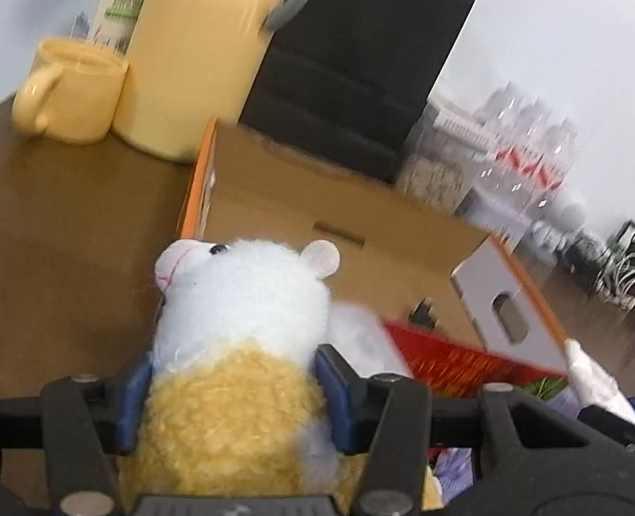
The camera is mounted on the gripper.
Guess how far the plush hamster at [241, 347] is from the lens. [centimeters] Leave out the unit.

12.2

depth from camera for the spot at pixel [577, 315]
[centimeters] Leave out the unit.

69.7

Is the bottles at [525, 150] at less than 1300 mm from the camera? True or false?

True.

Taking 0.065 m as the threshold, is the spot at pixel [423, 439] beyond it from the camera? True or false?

True.

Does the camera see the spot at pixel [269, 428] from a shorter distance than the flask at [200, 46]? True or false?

True.

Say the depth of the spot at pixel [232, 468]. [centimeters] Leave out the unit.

9.5

